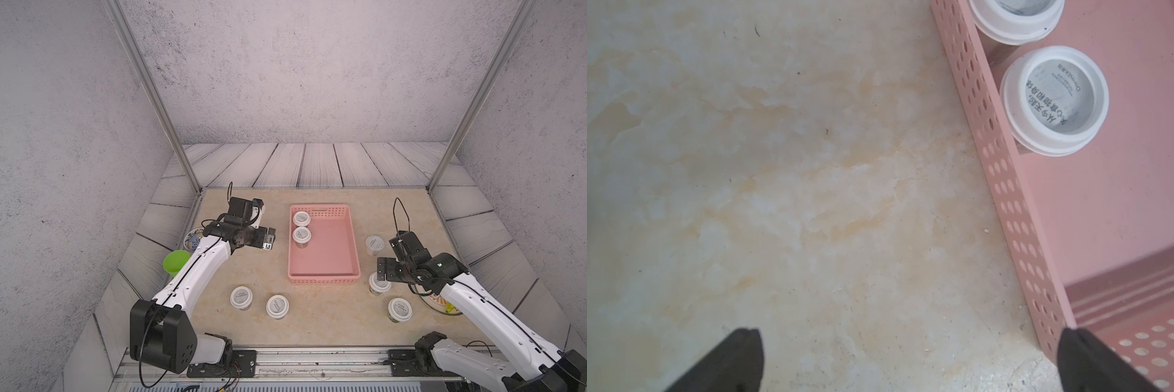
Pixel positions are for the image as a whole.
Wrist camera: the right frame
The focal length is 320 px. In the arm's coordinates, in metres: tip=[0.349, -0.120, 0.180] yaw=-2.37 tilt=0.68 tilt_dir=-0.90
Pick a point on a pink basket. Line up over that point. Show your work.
Pink basket: at (1165, 171)
Where the gripper would land: (881, 265)
Offset right in the picture ~ 0.251 m
Offset up in the picture ~ 0.073 m
Picture right, in the arm's axes = (cos(yaw), sin(yaw)) = (cos(-2.37), sin(-2.37)) = (-0.717, -0.697)
Picture up, in the arm's axes = (-sin(yaw), cos(yaw)) = (0.697, -0.717)
Move = offset right * picture right + offset up * picture up = 0.251 * (-0.717, -0.697) + 0.073 * (0.697, -0.717) = (-0.129, -0.227) m
Goal = tip + move = (0.349, -0.120) + (-0.129, -0.227) = (0.220, -0.347) m
Length of the move = sqrt((-0.129)**2 + (-0.227)**2) = 0.261 m
Lined up to begin with (within 0.02 m)? 0.261 >= 0.02, so no
